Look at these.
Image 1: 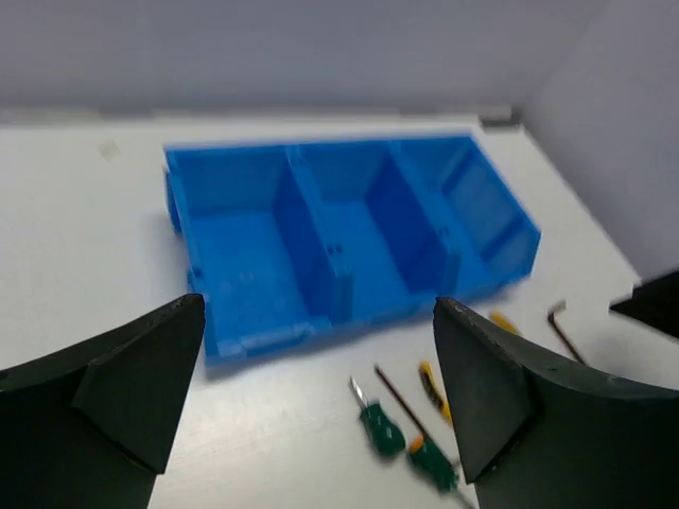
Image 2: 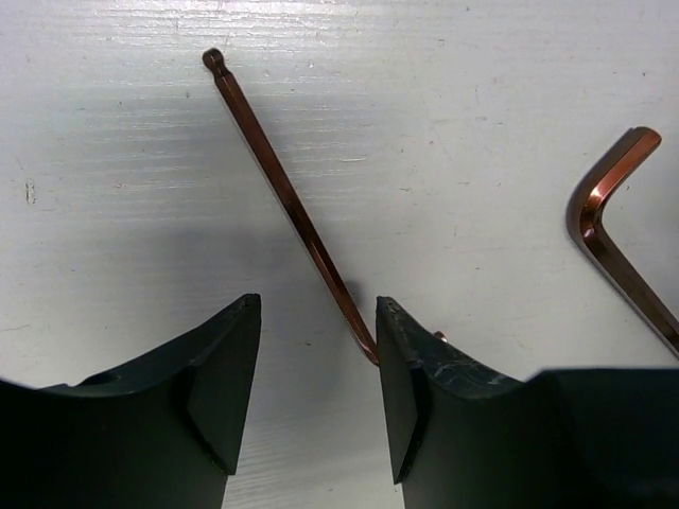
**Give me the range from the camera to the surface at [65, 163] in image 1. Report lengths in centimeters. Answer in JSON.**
{"value_cm": 57.2}

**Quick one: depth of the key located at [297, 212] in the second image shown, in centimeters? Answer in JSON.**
{"value_cm": 14.8}

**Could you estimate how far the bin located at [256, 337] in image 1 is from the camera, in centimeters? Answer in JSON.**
{"value_cm": 44.6}

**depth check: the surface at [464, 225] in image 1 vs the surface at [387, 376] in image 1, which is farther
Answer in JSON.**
{"value": "surface at [464, 225] in image 1"}

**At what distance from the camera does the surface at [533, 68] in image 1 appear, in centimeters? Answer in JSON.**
{"value_cm": 88.8}

